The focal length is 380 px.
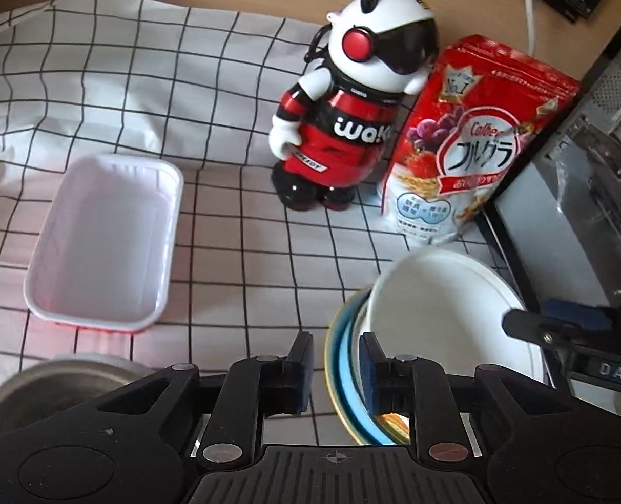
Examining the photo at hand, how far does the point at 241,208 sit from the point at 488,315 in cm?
25.2

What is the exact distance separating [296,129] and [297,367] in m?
0.26

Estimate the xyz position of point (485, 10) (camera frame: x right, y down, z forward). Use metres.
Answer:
(0.191, -0.271, 0.334)

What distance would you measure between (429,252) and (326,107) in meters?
0.15

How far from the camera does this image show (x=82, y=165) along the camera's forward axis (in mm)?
313

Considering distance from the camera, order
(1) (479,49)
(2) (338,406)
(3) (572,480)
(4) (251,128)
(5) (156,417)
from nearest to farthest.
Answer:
(3) (572,480) → (5) (156,417) → (2) (338,406) → (1) (479,49) → (4) (251,128)

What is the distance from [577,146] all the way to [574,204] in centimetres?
8.4

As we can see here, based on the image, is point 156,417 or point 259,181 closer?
point 156,417

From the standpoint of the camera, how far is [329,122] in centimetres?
31.4

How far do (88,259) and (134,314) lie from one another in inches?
2.63

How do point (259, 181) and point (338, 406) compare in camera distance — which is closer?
point (338, 406)

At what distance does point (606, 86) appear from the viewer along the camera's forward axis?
0.31 metres

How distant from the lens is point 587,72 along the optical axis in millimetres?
318

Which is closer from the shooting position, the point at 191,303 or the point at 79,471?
the point at 79,471

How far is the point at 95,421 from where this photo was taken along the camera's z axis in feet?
0.21

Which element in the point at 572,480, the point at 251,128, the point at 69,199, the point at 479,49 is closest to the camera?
the point at 572,480

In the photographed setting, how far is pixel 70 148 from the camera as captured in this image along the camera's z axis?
1.021 feet

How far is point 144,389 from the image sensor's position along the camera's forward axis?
8.3cm

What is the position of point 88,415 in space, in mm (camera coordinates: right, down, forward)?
(-47, 34, 66)

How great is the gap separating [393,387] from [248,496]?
2.37 inches

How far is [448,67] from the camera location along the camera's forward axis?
268mm

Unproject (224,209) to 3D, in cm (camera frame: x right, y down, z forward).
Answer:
(-8.6, -4.2, 37.6)

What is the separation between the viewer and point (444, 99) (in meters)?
0.29
